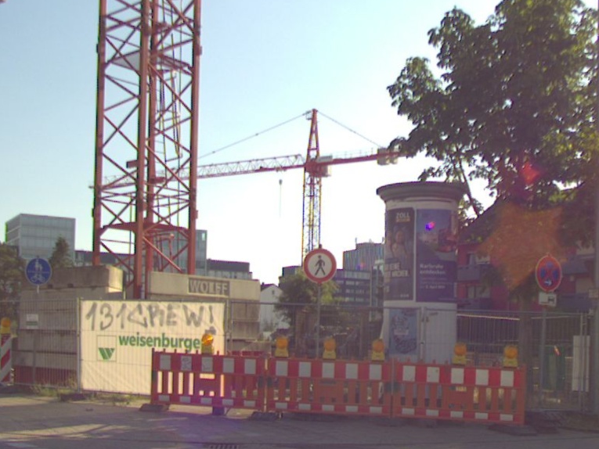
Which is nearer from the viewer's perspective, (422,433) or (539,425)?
(422,433)

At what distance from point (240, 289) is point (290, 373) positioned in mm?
7376

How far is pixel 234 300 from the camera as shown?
66.5 ft

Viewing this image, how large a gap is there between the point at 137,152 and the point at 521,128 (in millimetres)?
9828

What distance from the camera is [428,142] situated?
637 inches

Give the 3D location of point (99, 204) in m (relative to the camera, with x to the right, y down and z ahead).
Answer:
(-5.50, -0.51, 21.37)

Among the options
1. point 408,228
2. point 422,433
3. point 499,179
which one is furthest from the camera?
point 499,179

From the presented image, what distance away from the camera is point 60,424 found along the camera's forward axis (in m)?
11.5

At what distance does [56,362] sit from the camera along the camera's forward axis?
19.2 metres

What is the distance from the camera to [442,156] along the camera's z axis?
16913 mm

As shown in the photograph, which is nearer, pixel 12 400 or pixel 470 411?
pixel 470 411

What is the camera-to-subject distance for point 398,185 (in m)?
14.3

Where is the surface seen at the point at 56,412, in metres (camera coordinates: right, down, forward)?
(-4.14, 3.11, 12.96)

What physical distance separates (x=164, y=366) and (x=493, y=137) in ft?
23.3

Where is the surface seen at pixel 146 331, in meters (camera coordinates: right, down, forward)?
(-2.91, 1.97, 14.58)

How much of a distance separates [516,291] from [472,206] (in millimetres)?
2007

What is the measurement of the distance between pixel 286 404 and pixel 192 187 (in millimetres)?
9676

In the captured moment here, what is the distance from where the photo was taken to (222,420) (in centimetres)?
1249

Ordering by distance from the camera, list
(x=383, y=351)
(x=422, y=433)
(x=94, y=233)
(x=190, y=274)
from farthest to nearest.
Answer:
(x=94, y=233) → (x=190, y=274) → (x=383, y=351) → (x=422, y=433)

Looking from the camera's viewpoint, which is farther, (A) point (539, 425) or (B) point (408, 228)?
(B) point (408, 228)

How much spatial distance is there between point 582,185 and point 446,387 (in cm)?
528

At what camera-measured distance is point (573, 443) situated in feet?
36.3

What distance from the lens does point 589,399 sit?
14830 mm
